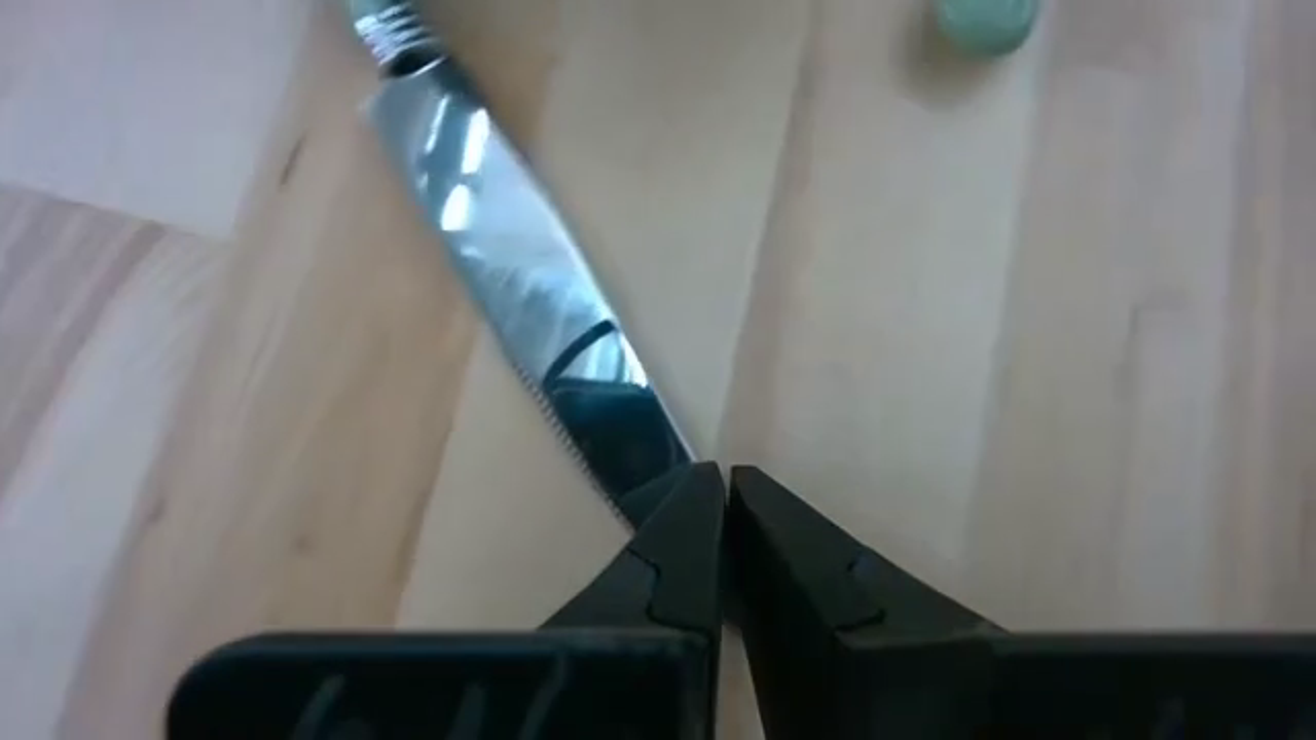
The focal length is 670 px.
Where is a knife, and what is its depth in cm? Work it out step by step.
Position in the image: (473, 183)
Edge pixels: (463, 280), (562, 222)
Apparent span = sqrt((562 - 463)^2 + (280 - 222)^2) = 115 px
Real span ≈ 1.8 cm
Distance = focal length * real span / apparent span = 670 * 1.8 / 115 = 10.5 cm
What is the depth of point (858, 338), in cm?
11.5
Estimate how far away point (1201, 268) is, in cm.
12.3
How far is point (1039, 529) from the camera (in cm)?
11.4
